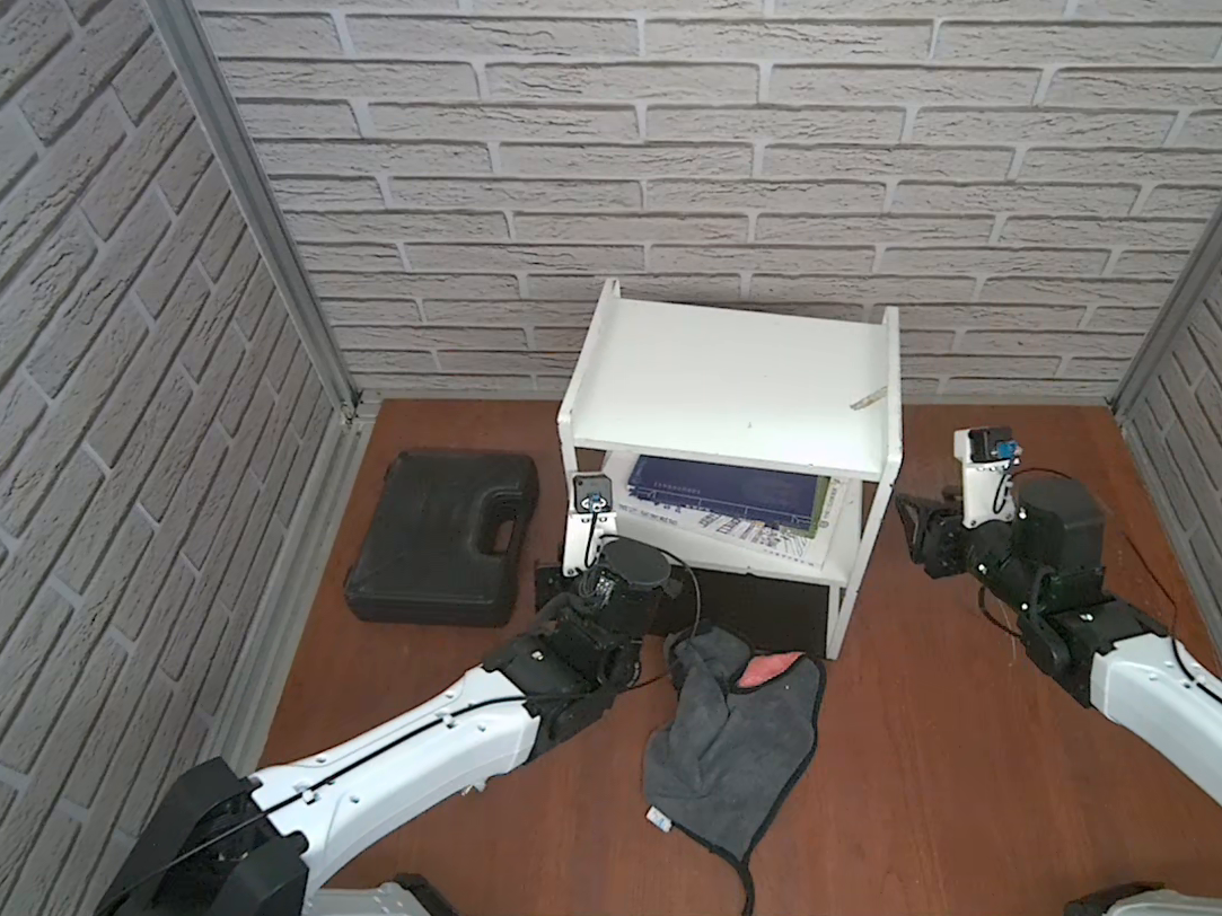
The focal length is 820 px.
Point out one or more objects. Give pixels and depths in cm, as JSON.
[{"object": "black plastic tool case", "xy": [404, 540], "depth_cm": 100.2}]
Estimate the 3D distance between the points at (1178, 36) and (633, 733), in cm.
94.5
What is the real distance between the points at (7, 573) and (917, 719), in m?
0.86
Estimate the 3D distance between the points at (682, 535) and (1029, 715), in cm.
44.9
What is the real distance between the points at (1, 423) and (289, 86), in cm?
48.6
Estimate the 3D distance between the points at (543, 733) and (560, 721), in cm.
1.6
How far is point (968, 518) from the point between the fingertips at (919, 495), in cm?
11.1
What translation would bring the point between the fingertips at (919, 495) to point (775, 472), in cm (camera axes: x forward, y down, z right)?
-14.8, -2.4, -16.5
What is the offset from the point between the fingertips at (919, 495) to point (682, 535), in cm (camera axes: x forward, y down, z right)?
0.0, 4.2, -24.9
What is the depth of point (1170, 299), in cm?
110.6
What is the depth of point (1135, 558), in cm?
106.2
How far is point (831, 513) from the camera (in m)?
0.87
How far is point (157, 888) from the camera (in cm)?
42.8
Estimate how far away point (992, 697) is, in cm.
93.3
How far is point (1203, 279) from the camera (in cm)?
105.6
